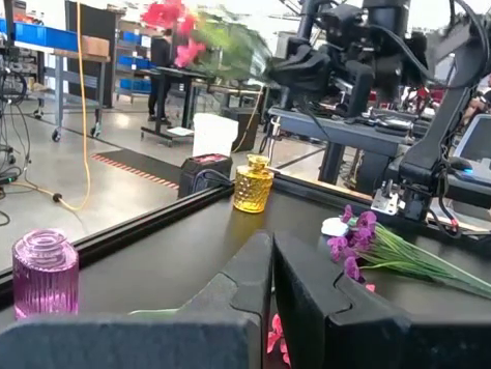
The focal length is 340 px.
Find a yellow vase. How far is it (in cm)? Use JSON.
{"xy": [252, 185], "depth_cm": 62.2}
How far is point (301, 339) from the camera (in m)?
0.074
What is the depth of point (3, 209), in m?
2.156
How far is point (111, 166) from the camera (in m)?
3.277
